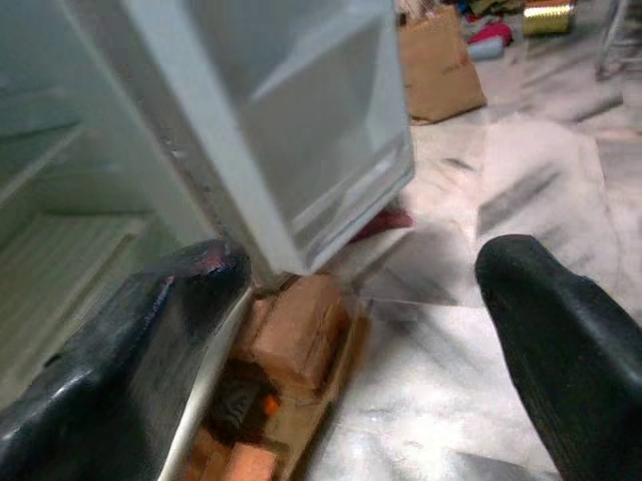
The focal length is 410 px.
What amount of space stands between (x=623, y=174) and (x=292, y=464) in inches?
41.67

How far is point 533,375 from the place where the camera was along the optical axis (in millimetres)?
82

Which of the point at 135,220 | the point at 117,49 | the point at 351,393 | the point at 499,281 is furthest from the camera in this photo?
the point at 351,393

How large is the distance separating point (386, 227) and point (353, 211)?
0.418 m

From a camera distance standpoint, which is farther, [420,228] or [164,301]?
[420,228]

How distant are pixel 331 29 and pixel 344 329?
574 millimetres

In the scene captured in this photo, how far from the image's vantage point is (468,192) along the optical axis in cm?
114.5

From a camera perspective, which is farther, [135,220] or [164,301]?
[135,220]

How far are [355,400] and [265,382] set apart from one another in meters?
0.193

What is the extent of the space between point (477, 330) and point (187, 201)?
25.17 inches

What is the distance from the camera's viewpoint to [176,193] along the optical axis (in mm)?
625

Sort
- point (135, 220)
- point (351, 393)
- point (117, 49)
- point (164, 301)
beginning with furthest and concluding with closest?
point (351, 393) → point (135, 220) → point (117, 49) → point (164, 301)

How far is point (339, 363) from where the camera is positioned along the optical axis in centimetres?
82.8

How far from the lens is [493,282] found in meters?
0.095

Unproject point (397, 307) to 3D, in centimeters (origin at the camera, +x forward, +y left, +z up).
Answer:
(95.0, -17.7, -16.3)

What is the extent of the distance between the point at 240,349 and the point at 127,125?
1.421ft

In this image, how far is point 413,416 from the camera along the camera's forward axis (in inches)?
30.75

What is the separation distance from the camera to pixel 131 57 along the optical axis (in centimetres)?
48.9

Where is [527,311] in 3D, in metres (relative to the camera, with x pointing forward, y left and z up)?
(0.081, -0.041, -0.015)

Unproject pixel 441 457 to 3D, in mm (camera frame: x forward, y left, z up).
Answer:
(724, -214, -393)

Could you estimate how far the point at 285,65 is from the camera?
0.534 meters

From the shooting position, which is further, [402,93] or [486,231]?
[486,231]

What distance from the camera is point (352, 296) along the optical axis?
3.283ft
